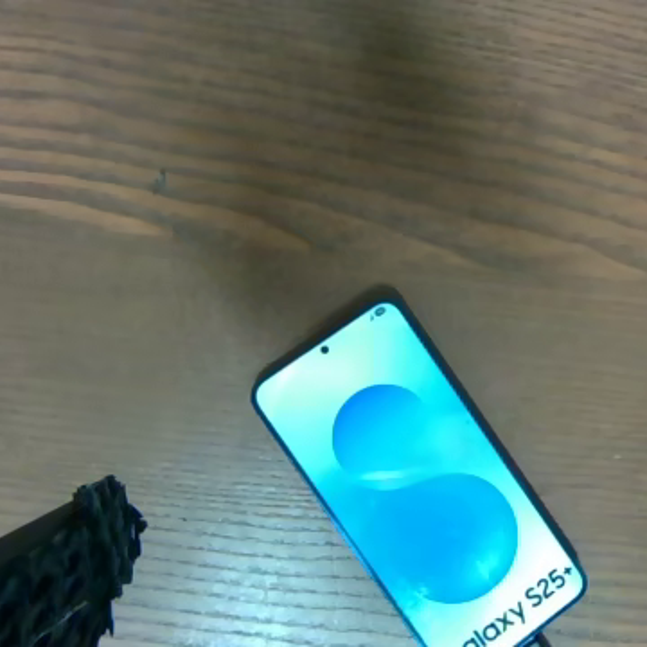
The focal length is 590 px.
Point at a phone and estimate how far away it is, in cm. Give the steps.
Position in the image: (369, 412)
Edge pixels: (345, 537), (493, 435)
Apparent span = √((493 - 345)² + (537 - 435)²) = 180 px
True span ≈ 7.5 cm
Depth = focal length × true span / apparent span = 590 × 7.5 / 180 = 24.6 cm
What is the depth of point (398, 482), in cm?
24.6
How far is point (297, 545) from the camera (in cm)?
24.8
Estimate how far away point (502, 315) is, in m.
0.266
